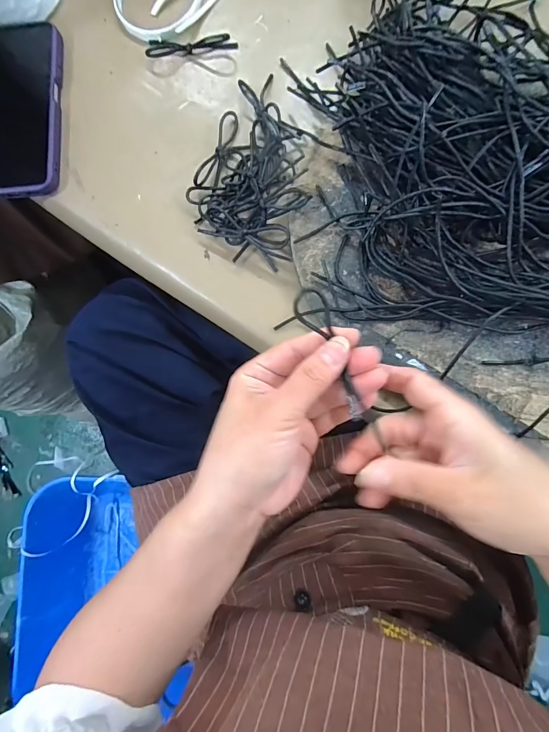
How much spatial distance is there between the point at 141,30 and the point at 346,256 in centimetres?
28.1

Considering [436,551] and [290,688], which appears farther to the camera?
[436,551]

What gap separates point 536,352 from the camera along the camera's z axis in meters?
0.265

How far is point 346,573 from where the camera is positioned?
1.005ft

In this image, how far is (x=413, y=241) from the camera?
0.269 m

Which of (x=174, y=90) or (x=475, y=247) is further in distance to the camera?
(x=174, y=90)

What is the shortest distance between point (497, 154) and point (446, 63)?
2.81 inches

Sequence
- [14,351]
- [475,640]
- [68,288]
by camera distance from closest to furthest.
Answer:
[475,640], [14,351], [68,288]

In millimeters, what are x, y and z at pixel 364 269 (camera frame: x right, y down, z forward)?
(71, -77, 279)

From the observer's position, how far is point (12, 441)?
1.035 meters

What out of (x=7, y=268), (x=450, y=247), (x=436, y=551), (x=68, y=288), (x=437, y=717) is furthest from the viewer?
(x=68, y=288)

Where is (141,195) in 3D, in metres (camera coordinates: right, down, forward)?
(-0.119, -0.152, 0.314)

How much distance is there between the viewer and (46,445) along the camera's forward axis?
1.015m

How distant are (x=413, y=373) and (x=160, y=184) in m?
0.266

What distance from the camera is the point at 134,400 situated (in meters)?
0.342

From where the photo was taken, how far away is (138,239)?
316mm

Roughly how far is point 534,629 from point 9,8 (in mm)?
748

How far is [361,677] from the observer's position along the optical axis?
0.197 m

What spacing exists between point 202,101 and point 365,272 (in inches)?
8.56

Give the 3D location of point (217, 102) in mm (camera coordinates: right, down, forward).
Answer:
(-51, -237, 317)

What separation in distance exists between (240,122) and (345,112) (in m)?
0.096

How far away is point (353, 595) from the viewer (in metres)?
0.294

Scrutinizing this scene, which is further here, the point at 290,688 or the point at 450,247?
the point at 450,247
